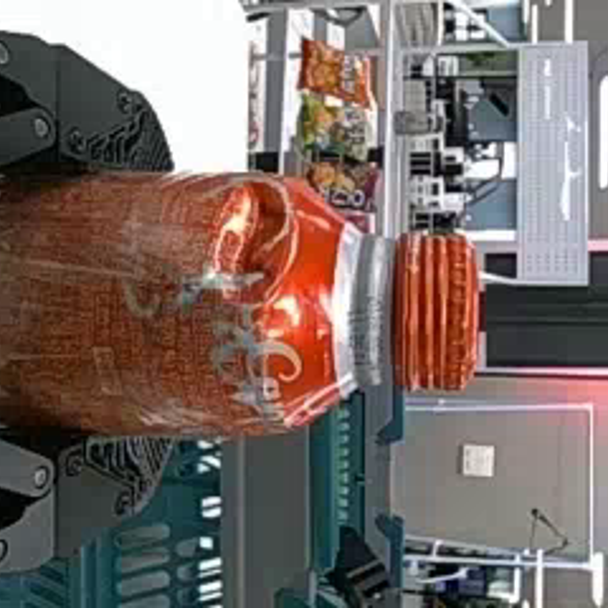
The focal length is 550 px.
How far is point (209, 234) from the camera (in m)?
0.13
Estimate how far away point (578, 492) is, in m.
2.19
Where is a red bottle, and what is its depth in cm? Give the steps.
Position in the image: (130, 305)
Opposite edges: (197, 178), (197, 434)
Apparent size = 434 - 178 = 256 px
Actual size ~ 6.4 cm
Depth = focal length * actual size / apparent size = 550 * 6.4 / 256 = 13.8 cm
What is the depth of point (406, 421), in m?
2.31
